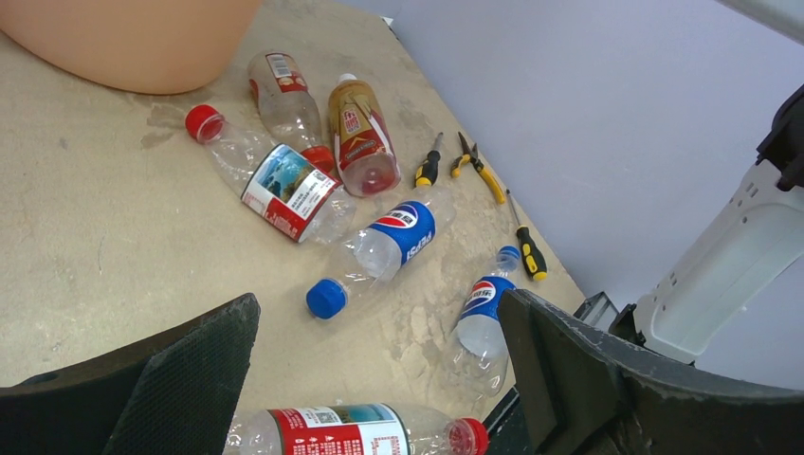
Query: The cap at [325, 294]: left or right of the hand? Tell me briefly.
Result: Measured against the claw, the cap at [325, 294] lies left.
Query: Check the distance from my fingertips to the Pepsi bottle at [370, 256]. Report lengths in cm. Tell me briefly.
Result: Straight-line range from the fingertips to the Pepsi bottle at [370, 256]: 22.7 cm.
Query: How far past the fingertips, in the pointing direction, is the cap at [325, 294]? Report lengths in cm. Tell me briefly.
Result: The approach-axis offset between the TCP and the cap at [325, 294] is 10.2 cm.
